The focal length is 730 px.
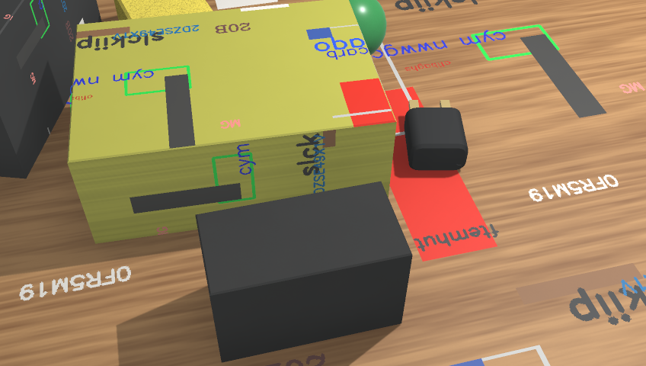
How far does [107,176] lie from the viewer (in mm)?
398

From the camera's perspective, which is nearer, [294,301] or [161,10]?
[294,301]

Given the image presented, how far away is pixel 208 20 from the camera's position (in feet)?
1.56

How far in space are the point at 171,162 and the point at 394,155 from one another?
16.0cm

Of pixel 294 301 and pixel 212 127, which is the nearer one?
pixel 294 301

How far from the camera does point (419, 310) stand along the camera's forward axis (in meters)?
0.41

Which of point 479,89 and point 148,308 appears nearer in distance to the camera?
point 148,308

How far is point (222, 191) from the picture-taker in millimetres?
424

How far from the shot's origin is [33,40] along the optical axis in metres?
0.47

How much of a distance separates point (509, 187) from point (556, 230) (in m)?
0.04

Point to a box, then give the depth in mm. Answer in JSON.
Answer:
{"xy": [222, 113], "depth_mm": 413}

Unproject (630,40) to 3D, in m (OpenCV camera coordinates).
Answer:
(0.248, -0.115, 0.585)

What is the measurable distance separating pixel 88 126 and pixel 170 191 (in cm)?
5.7

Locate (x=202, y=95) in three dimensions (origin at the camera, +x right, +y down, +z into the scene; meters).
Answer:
(-0.070, -0.051, 0.423)

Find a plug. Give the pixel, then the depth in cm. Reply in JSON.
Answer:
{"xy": [435, 137], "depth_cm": 46.8}

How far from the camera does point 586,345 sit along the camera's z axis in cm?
39.2

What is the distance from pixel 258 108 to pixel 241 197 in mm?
54

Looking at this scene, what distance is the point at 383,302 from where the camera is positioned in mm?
379

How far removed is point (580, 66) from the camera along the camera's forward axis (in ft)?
1.84
